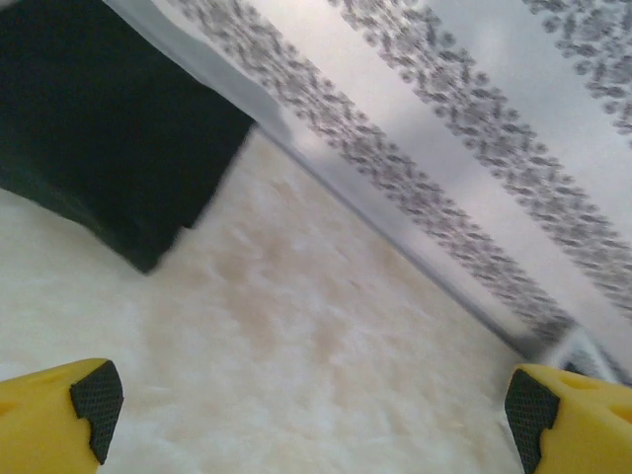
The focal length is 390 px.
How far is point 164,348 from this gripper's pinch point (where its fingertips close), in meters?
0.257

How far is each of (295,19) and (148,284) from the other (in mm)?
331

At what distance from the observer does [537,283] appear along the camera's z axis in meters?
0.618

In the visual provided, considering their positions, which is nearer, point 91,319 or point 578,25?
point 91,319

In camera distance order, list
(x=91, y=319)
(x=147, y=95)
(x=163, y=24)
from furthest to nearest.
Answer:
(x=163, y=24)
(x=147, y=95)
(x=91, y=319)

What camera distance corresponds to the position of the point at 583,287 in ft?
1.974

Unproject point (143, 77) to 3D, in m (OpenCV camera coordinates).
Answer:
(-0.162, -0.159, 0.375)

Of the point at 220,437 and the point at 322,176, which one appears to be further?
the point at 322,176

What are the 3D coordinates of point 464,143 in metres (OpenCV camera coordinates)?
(0.197, -0.122, 0.490)

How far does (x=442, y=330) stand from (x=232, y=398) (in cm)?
36.6

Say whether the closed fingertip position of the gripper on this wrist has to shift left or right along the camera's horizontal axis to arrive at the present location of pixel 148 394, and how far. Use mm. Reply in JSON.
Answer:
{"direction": "left", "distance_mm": 123}

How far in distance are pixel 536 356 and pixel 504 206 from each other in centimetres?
35.0

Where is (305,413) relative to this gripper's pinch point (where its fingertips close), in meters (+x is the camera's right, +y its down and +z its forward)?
(-0.005, 0.132, 0.279)

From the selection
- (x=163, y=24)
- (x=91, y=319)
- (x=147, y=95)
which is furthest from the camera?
(x=163, y=24)

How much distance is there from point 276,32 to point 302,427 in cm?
43.0

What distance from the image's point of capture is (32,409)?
67mm

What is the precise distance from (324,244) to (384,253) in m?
0.121

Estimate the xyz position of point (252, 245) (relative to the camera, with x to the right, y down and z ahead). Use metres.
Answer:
(-0.062, 0.006, 0.421)

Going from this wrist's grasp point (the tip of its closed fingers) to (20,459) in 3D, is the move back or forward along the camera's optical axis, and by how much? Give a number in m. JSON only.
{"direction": "back", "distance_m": 0.030}

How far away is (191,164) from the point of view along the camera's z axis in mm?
373

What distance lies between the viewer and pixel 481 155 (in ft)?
1.625

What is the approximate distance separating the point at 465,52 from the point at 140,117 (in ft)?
1.127

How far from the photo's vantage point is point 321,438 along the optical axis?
371 millimetres

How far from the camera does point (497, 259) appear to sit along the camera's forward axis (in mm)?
605

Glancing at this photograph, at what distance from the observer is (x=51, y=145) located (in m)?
0.288

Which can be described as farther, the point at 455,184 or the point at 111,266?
the point at 455,184

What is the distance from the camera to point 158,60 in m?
0.399
